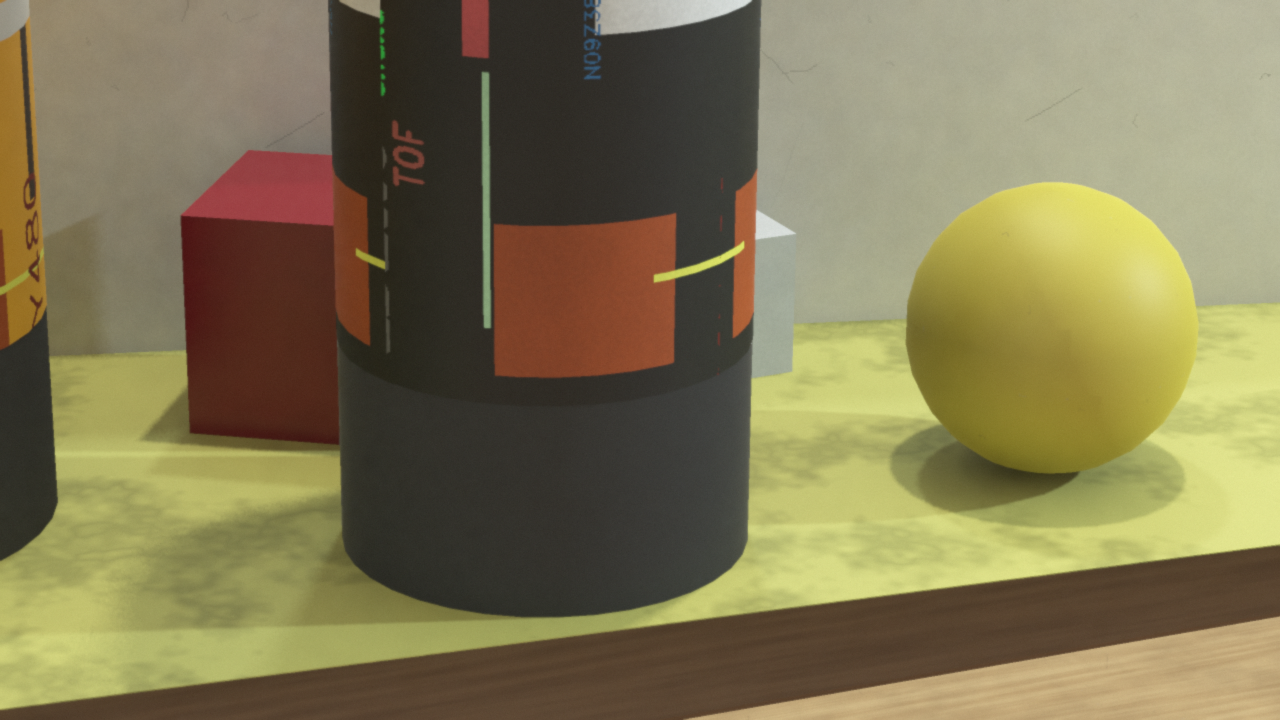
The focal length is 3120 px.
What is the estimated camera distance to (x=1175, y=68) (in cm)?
68.9

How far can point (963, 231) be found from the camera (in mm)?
599

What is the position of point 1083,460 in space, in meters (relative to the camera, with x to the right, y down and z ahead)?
(0.085, 0.019, 0.599)

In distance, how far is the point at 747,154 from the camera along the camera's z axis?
0.547 meters

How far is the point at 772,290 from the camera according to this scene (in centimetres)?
65.9

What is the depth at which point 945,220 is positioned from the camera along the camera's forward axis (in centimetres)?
69.3

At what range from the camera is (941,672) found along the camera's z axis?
597 millimetres

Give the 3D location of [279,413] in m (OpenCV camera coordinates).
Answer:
(-0.072, 0.011, 0.626)

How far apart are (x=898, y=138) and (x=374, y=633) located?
0.653 ft

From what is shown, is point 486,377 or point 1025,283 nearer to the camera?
point 486,377

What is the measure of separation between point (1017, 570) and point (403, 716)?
0.377 ft

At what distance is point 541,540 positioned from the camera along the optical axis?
1.790ft

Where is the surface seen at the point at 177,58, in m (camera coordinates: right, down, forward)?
(-0.097, -0.063, 0.654)

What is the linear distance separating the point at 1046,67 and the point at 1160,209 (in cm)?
4.4

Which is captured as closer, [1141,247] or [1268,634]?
[1141,247]

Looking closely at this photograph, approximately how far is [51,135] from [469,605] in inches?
6.52

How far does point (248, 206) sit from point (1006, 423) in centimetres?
15.6

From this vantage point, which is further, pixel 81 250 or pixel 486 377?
pixel 81 250

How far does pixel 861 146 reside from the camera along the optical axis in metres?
0.684

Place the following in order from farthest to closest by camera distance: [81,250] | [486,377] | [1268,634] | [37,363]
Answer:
[1268,634]
[81,250]
[37,363]
[486,377]

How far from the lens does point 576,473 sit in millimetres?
542

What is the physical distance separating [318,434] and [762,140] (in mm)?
123

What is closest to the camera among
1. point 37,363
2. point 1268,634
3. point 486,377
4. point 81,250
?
point 486,377
